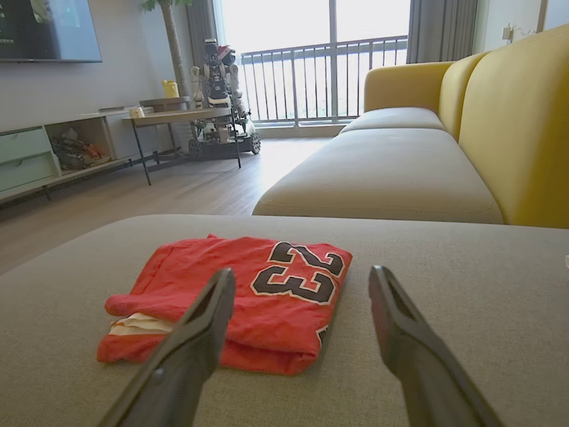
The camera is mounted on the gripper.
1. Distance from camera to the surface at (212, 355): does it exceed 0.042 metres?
yes
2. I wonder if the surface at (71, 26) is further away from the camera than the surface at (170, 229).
yes
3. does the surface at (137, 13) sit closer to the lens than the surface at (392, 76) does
no
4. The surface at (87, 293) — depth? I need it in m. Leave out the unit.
0.41
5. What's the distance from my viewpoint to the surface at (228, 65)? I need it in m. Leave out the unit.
3.26
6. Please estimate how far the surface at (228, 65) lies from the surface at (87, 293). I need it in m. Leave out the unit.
3.24
